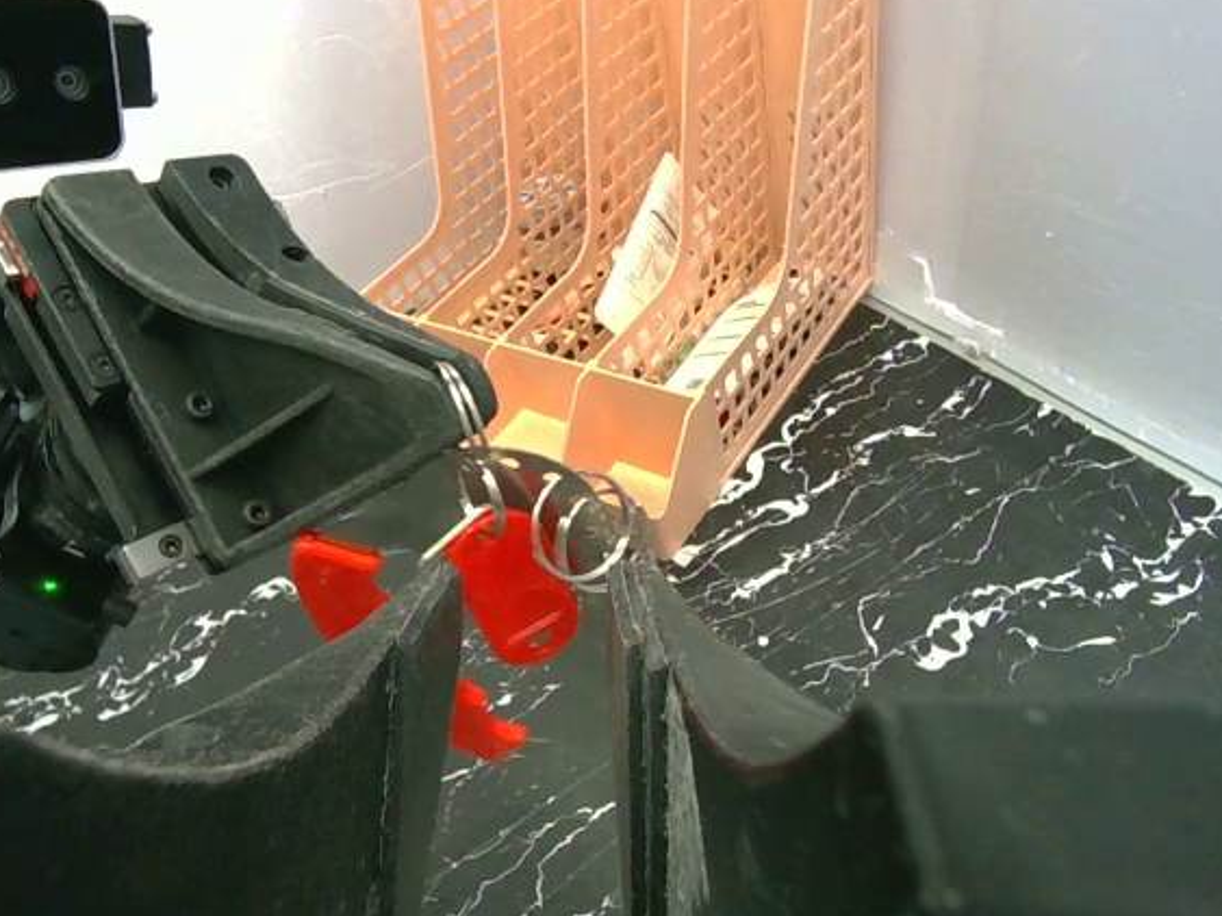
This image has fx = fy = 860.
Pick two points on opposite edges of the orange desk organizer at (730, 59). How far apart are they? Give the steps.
Real span: about 36.9 cm
Edge pixels: (420, 246), (874, 254)
Span in the image = sqrt((874 - 420)^2 + (254 - 246)^2) = 454 px
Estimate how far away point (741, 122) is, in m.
0.61
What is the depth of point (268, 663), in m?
0.56
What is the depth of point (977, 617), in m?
0.47
